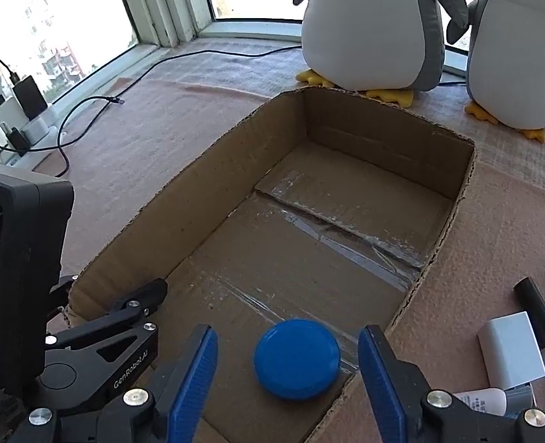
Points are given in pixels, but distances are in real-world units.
straight-line distance the spot at (14, 121) to the spot at (427, 187) - 22 inches
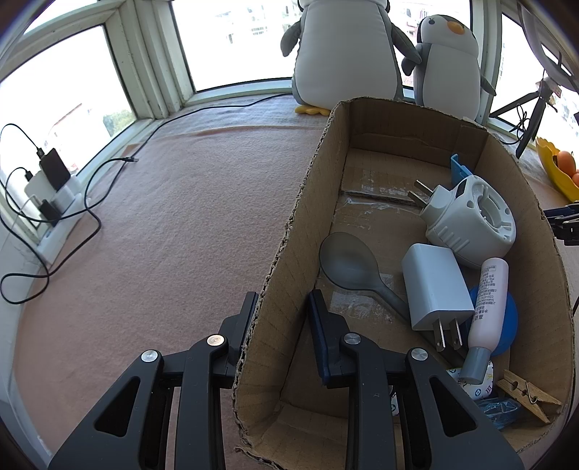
straight-line distance the spot at (299, 180) to the spot at (316, 255) - 4 inches
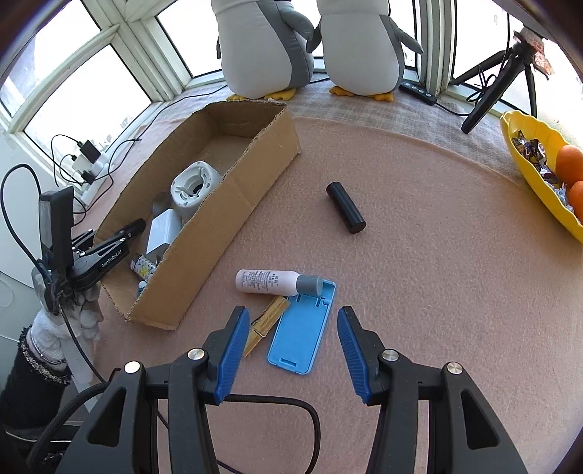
straight-line distance the spot at (360, 352) to the spot at (187, 260) - 6 inches
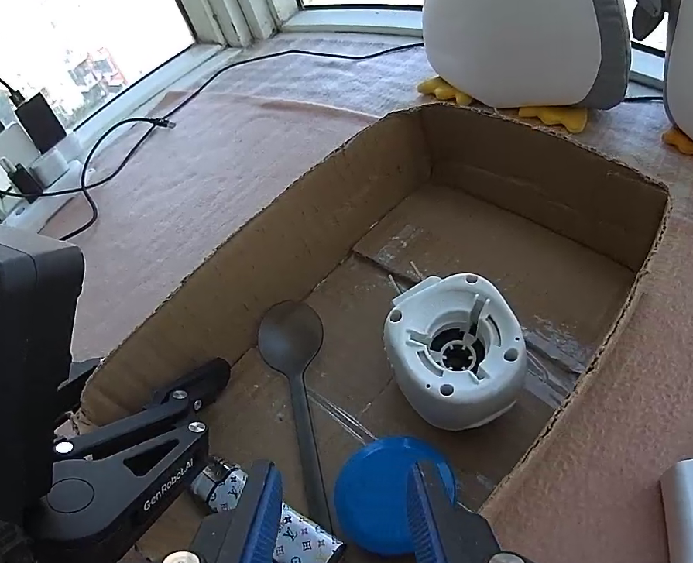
straight-line distance the spot at (193, 121) to the spot at (414, 304) - 16 inches
